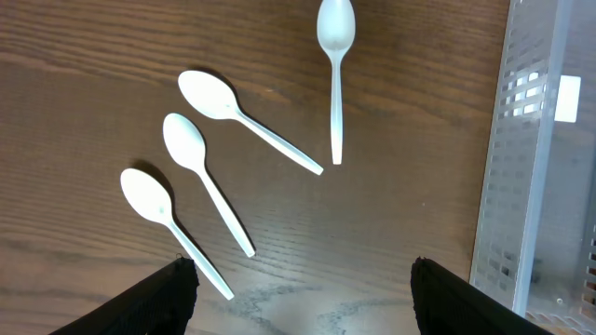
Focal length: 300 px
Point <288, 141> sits 30.9 centimetres from the camera.
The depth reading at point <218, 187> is 31.3 centimetres.
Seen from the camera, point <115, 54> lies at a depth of 31.4 centimetres.
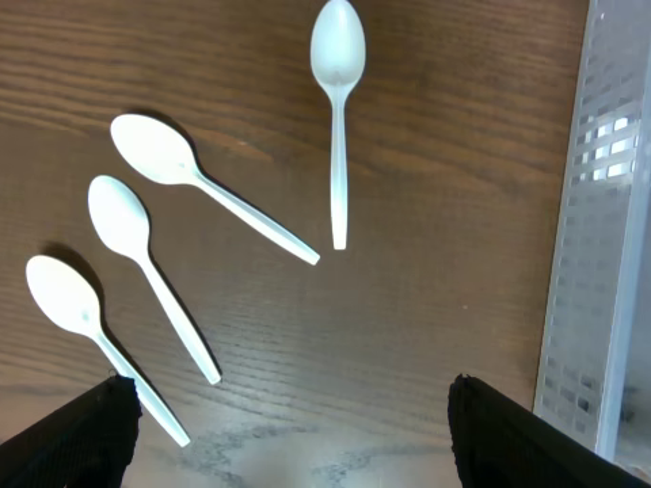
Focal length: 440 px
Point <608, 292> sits 24.5 centimetres from the camera.
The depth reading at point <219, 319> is 30.8 centimetres.
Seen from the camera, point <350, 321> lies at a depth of 31.3 centimetres.
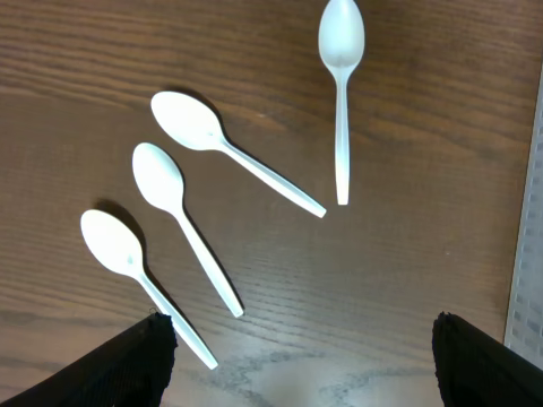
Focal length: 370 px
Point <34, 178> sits 33.6 centimetres from the camera.
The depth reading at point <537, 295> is 24.9 centimetres.
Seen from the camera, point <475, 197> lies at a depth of 29.3 centimetres.
